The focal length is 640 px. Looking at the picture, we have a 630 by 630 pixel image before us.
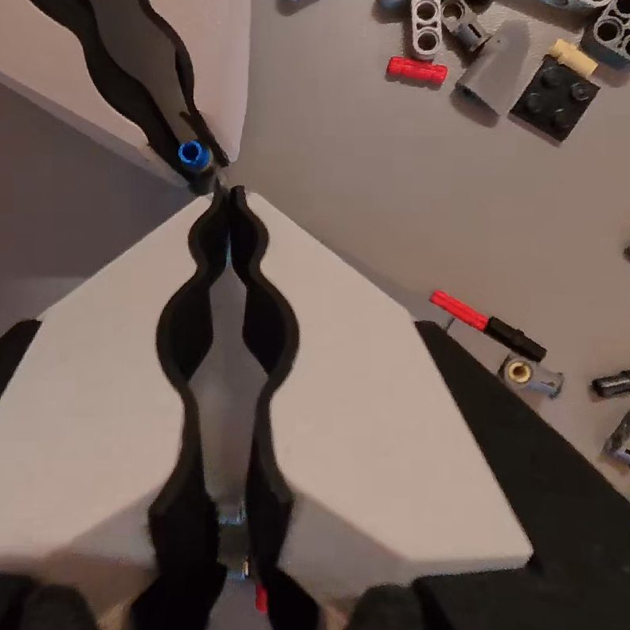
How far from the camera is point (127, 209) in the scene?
18.1cm

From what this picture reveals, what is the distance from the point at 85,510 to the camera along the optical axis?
0.220ft

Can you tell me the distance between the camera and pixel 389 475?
76 mm

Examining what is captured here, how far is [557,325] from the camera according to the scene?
0.602ft

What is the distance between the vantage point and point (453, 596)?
6.6cm

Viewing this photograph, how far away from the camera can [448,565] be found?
0.224ft

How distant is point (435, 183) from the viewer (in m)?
0.18
